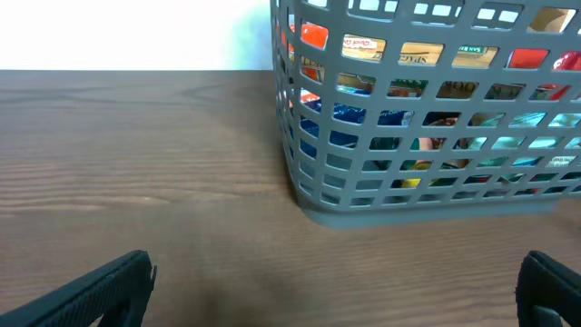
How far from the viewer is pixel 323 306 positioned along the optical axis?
0.791 ft

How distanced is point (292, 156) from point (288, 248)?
87mm

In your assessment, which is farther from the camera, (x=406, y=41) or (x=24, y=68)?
(x=24, y=68)

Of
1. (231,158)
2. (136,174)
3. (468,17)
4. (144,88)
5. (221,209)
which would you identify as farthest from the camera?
(144,88)

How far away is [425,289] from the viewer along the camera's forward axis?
0.261 m

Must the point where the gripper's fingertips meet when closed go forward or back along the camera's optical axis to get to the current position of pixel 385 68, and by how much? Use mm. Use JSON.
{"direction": "forward", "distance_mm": 78}

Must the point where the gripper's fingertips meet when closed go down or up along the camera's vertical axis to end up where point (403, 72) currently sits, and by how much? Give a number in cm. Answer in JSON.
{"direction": "up", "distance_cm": 8.9}

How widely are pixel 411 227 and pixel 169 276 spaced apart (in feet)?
0.798

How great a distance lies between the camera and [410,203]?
0.934 feet

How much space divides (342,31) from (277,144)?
0.835 feet

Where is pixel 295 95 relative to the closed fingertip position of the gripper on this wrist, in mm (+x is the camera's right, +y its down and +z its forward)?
(3, -84, 120)

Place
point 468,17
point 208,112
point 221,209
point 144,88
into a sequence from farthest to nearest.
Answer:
point 144,88 > point 208,112 > point 221,209 > point 468,17

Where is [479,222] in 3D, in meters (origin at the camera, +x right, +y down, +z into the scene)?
(0.212, 0.066, 0.331)

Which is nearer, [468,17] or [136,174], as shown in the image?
[468,17]

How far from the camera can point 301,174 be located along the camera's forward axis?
0.271m

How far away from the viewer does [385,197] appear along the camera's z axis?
0.278m

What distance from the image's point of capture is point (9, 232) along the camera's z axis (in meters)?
0.263

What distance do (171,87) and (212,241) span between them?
335 millimetres

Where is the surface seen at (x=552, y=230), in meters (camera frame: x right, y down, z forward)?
(0.297, 0.075, 0.332)

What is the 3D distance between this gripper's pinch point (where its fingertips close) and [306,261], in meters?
0.186

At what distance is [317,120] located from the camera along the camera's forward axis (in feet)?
0.701

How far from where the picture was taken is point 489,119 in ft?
0.729

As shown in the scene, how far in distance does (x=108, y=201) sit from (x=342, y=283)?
0.247 metres

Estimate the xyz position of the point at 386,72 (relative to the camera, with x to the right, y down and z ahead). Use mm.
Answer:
(56, -55, 175)

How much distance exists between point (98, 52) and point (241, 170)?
14.99 inches

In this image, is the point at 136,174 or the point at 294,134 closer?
the point at 294,134

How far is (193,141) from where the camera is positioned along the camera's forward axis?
0.396 meters
